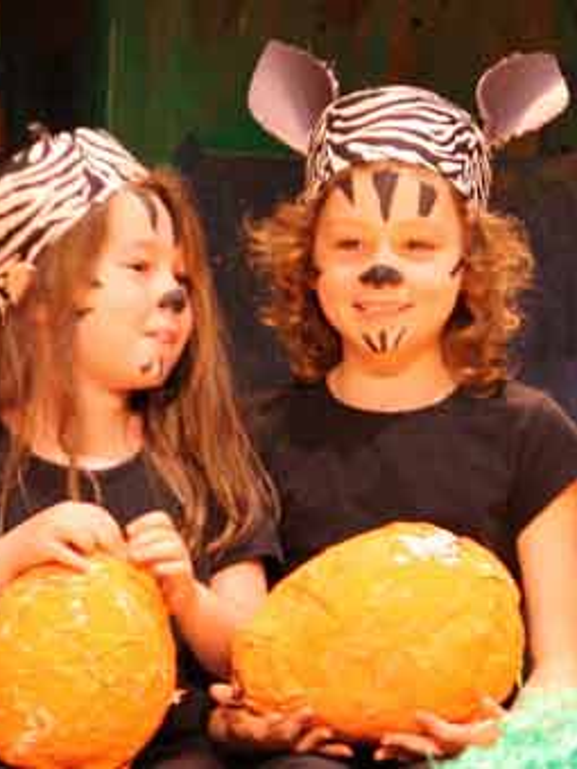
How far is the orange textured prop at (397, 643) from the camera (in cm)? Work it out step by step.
Opposite edges: (236, 641), (526, 641)
Actual span: about 32.6 cm
Span in pixels = 526 - 236 = 290 px
Focal length: about 3970 px
Distance = focal length * actual span / span in pixels = 3970 * 32.6 / 290 = 446.3 cm
